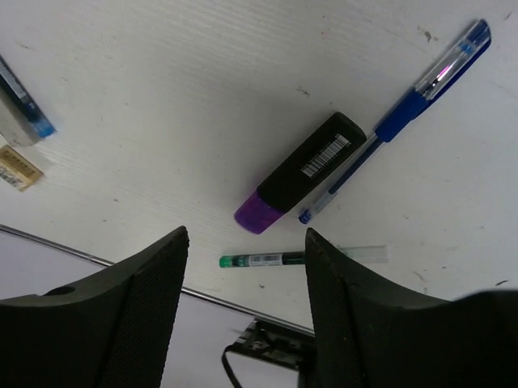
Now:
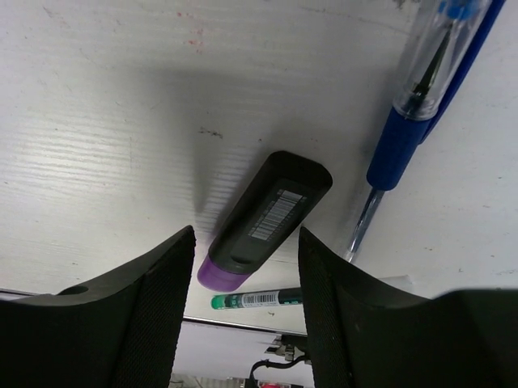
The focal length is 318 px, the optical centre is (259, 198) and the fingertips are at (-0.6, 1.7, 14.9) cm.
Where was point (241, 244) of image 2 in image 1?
[292, 178]
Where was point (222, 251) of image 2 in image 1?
[272, 185]
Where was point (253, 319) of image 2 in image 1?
[242, 293]
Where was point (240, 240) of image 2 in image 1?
[293, 174]
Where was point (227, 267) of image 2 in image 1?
[271, 201]
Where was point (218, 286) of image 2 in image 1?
[253, 225]
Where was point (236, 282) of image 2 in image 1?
[269, 222]
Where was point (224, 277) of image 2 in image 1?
[262, 215]
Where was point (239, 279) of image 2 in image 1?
[272, 216]
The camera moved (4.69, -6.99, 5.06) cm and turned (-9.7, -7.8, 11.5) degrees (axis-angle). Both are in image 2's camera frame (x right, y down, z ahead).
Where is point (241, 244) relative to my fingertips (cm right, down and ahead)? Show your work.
In image 1: (292, 178)
Lens distortion: small
With the camera's turn undone = (292, 178) rotated by (9.7, 7.8, -11.5) degrees = (327, 111)
Parallax in y = 111 − 244 = -133 px
Pixels from centre = 111 − 198 = -87 px
Depth = (focal length × move down − pixels from centre × move ahead) ÷ parallax = (318 × (-6.99) − (-87) × 5.06) ÷ (-133) = (-2222.82 − (-440.22)) ÷ (-133) = -1782.6 ÷ (-133) = 13.4 cm
Right of the camera = (x − centre x) × depth ÷ focal length = (241 − 259) × 13.4 ÷ 318 = -0.8 cm
Down from the camera = (y − centre y) × depth ÷ focal length = (244 − 198) × 13.4 ÷ 318 = 1.9 cm
From the fingertips = (right, down, depth) − fingertips = (-0.8, 1.9, 13.4) − (-0.6, 1.7, 14.9) = (-0.2, 0.2, -1.5) cm
If I closed now, would that point be between the fingertips? maybe
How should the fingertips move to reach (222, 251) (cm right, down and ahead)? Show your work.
In image 1: (272, 185)
Lens distortion: small
With the camera's turn undone = (272, 185) rotated by (9.7, 7.8, -11.5) degrees = (308, 123)
Parallax in y = 123 − 251 = -128 px
Pixels from centre = 123 − 198 = -75 px
Depth = (focal length × move down − pixels from centre × move ahead) ÷ parallax = (318 × (-6.99) − (-75) × 5.06) ÷ (-128) = (-2222.82 − (-379.5)) ÷ (-128) = -1843.32 ÷ (-128) = 14.4 cm
Right of the camera = (x − centre x) × depth ÷ focal length = (222 − 259) × 14.4 ÷ 318 = -1.7 cm
Down from the camera = (y − centre y) × depth ÷ focal length = (251 − 198) × 14.4 ÷ 318 = 2.4 cm
From the fingertips = (right, down, depth) − fingertips = (-1.7, 2.4, 14.4) − (-0.6, 1.7, 14.9) = (-1.1, 0.7, -0.5) cm
If I closed now, would that point be between the fingertips? yes
